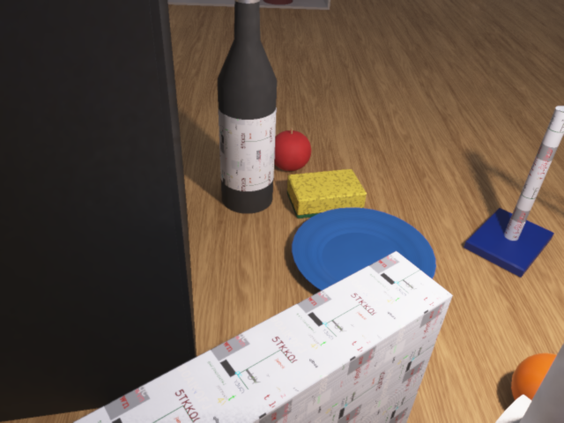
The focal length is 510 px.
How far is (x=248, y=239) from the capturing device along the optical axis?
2.257 ft

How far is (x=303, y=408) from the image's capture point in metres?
0.313

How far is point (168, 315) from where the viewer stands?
426 millimetres

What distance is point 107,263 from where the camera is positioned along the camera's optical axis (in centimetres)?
37.9

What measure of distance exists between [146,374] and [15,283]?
0.152 m

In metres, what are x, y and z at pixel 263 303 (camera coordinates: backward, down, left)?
(-0.599, 0.108, 0.021)

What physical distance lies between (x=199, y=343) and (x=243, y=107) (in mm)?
285

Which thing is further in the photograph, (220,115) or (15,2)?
(220,115)

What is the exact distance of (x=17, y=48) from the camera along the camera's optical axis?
0.275 metres

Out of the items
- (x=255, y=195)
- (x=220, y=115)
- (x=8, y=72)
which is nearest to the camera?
(x=8, y=72)

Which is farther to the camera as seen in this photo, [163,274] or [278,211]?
[278,211]

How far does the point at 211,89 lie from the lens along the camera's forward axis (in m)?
1.049

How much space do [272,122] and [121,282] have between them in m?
0.339

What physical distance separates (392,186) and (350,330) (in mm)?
498

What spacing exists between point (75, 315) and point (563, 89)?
3.672 ft

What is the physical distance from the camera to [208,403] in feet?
0.950

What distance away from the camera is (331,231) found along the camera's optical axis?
2.284ft

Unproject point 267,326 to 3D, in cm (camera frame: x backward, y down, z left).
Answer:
(-33.5, 7.5, 1.0)

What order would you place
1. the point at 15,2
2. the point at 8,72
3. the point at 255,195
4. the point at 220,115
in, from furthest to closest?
1. the point at 255,195
2. the point at 220,115
3. the point at 8,72
4. the point at 15,2

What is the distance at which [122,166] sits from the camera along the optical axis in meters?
0.331

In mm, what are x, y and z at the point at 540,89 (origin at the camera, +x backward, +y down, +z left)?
(-1118, -267, -567)

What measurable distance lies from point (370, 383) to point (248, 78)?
391 mm
